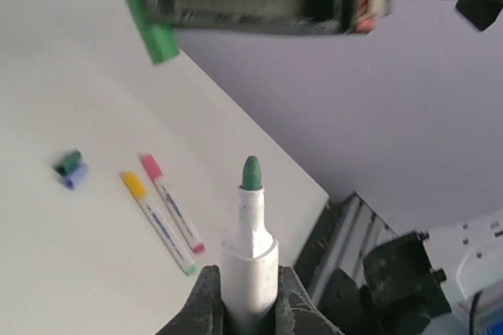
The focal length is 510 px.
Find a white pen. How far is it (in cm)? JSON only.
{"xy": [154, 171], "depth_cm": 53.4}
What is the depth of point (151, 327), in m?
0.43
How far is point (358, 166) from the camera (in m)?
0.79
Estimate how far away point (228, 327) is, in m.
0.11
